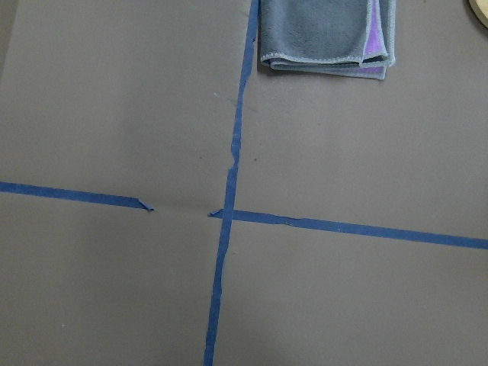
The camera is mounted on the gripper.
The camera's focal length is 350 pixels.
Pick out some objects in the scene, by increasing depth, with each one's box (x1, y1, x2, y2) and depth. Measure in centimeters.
- gray folded cloth: [260, 0, 396, 79]; 34.5 cm
- blue tape strip: [0, 181, 154, 211]; 34.8 cm
- blue tape strip: [209, 210, 488, 249]; 35.3 cm
- blue tape strip: [204, 0, 259, 366]; 36.2 cm

